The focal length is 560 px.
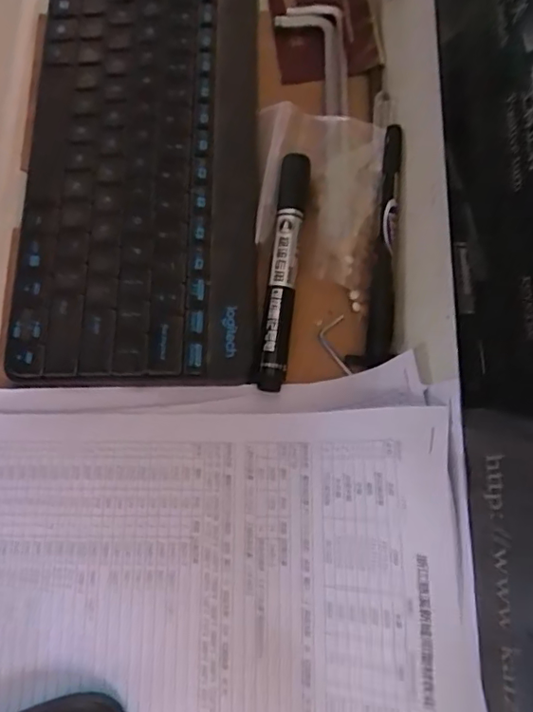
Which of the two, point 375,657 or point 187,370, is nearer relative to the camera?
point 375,657

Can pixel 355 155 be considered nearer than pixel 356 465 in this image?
No

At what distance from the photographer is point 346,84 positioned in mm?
376

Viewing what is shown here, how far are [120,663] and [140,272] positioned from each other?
0.203m

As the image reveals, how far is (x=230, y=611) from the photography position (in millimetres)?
284

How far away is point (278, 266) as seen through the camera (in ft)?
1.036

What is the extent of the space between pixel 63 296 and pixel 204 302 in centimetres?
8.0

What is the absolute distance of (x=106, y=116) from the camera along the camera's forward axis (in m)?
0.350

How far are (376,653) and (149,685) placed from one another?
11.3 centimetres

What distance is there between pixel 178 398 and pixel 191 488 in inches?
1.96

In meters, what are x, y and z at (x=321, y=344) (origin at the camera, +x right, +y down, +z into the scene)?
(0.032, -0.007, 0.327)

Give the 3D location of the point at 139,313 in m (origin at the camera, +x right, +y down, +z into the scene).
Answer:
(-0.070, -0.023, 0.313)

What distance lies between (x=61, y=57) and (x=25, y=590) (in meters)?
0.320

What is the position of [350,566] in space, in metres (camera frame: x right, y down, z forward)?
(0.041, 0.101, 0.272)

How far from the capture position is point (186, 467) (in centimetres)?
30.0

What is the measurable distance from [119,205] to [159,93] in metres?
0.081

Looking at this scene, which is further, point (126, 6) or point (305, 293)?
point (126, 6)

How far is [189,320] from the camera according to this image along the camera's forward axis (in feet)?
1.011

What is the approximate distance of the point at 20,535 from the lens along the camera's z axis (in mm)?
293

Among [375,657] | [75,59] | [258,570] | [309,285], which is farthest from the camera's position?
[75,59]

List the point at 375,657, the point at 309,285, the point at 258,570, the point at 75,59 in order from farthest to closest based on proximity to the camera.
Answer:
the point at 75,59 > the point at 309,285 > the point at 258,570 > the point at 375,657

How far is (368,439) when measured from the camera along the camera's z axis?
0.910 feet

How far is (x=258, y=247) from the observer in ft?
1.067
